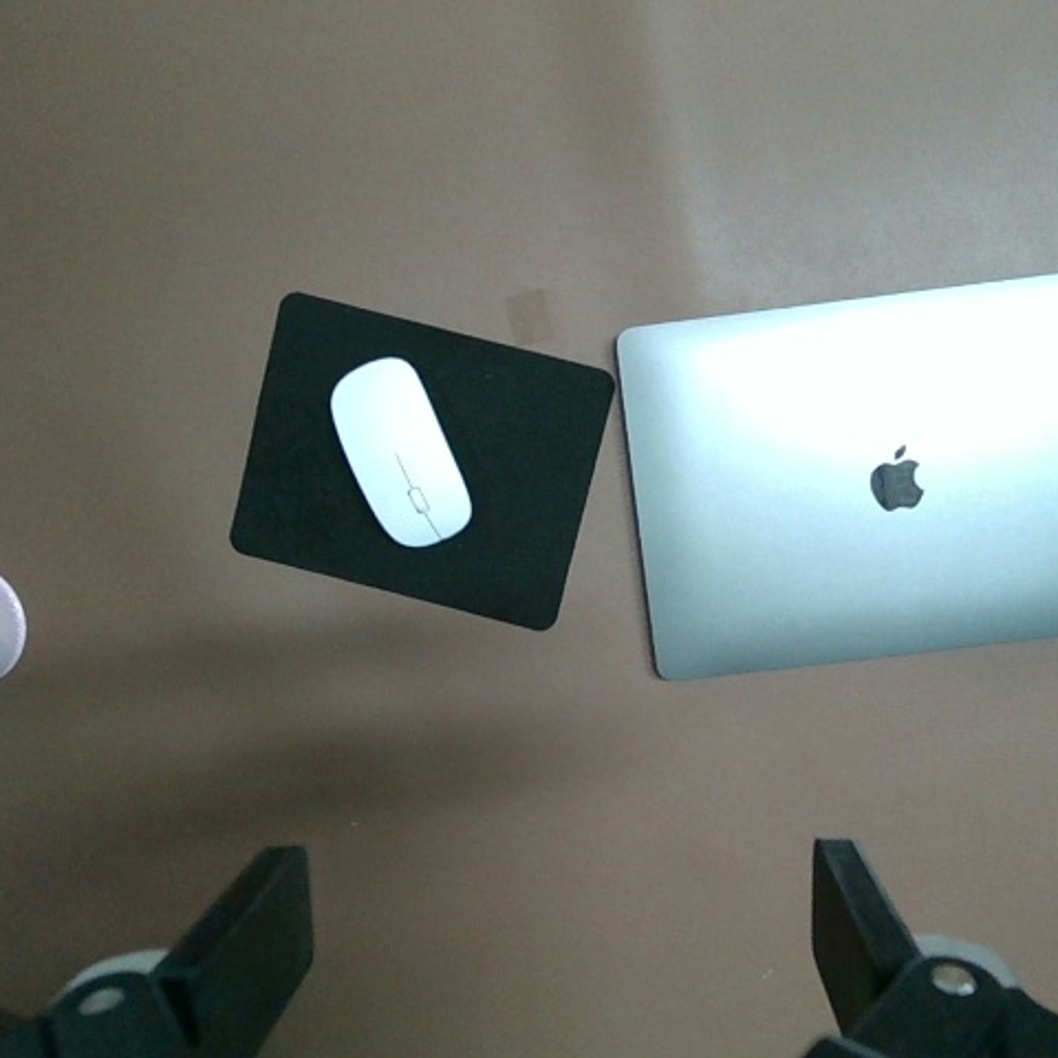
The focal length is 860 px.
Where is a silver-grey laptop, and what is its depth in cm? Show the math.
Pixel: (904, 472)
Opposite edges: (876, 298), (919, 651)
Apparent size = √((919 − 876)² + (651 − 298)²) = 356 px
Actual size ≈ 20.9 cm
Distance = focal length × actual size / apparent size = 860 × 20.9 / 356 = 50.5 cm
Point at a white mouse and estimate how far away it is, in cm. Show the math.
Pixel: (384, 419)
Opposite edges: (360, 366), (437, 542)
Apparent size = √((437 − 360)² + (542 − 366)²) = 192 px
Actual size ≈ 11.1 cm
Distance = focal length × actual size / apparent size = 860 × 11.1 / 192 = 49.7 cm
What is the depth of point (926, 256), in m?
0.493
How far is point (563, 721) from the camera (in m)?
0.530
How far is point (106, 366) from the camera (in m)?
0.517
